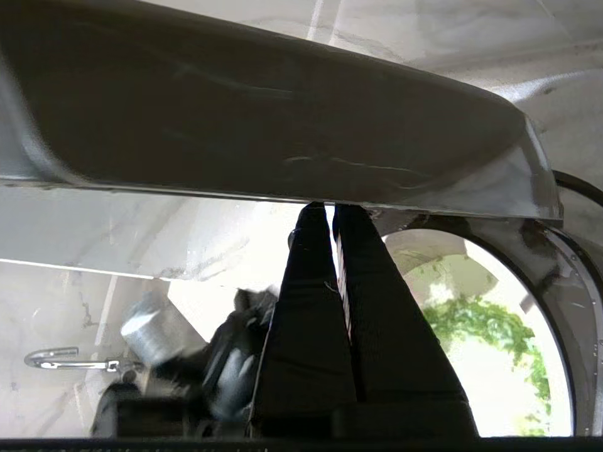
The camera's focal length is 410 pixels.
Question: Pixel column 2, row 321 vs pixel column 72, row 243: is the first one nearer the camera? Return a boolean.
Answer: false

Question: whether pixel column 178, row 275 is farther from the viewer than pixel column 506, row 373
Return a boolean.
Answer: true

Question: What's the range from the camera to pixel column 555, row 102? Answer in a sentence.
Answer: Pixel column 555, row 102 lies at roughly 38.6cm from the camera.

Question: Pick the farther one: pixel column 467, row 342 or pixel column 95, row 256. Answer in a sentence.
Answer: Between pixel column 467, row 342 and pixel column 95, row 256, the object deeper in the scene is pixel column 95, row 256.

